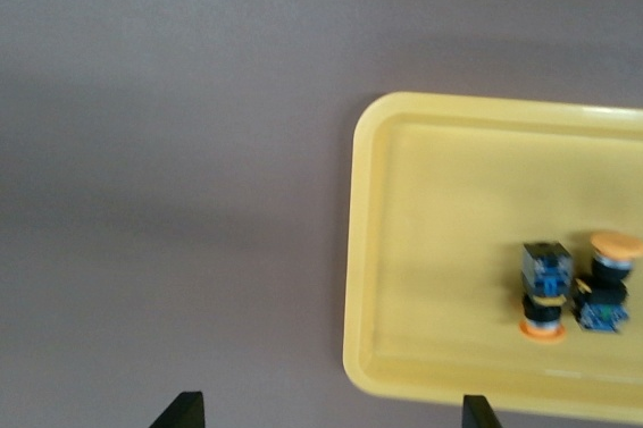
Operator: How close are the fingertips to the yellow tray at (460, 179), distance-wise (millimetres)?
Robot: 239 mm
